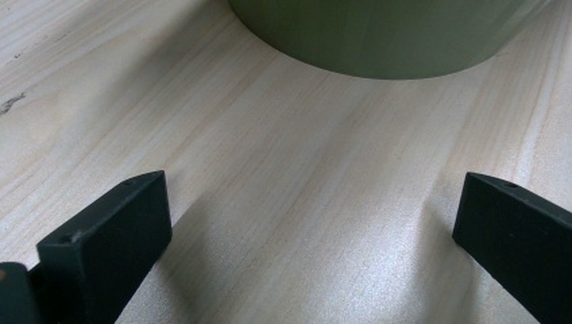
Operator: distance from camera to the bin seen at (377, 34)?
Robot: 108 millimetres.
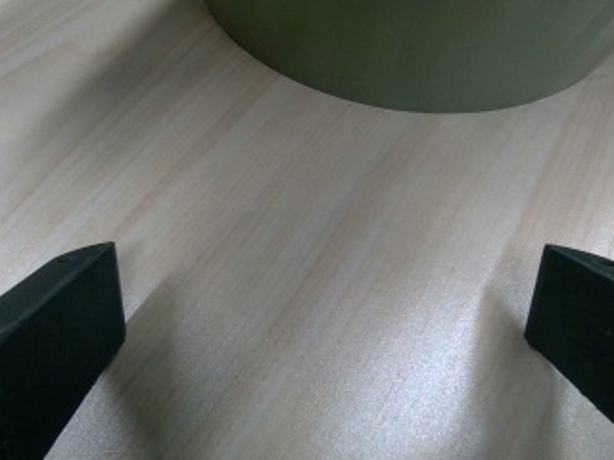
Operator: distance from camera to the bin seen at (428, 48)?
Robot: 109 millimetres.
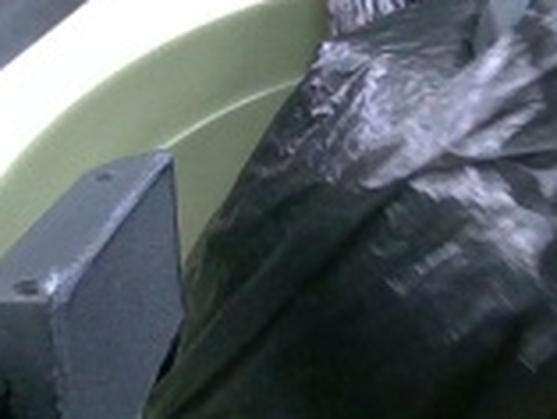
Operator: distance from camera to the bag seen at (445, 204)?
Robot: 121 millimetres.
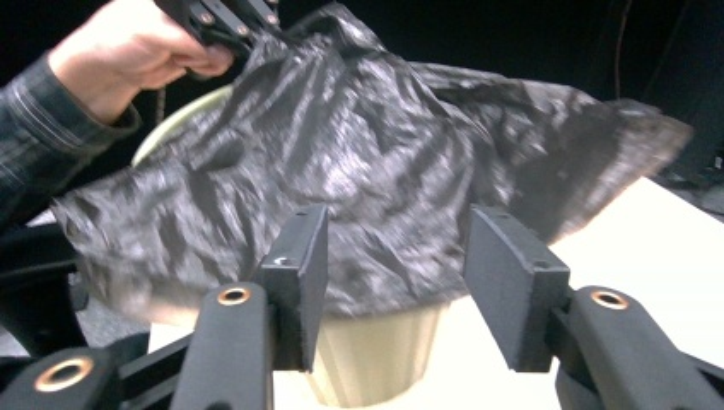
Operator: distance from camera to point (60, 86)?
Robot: 297 millimetres.
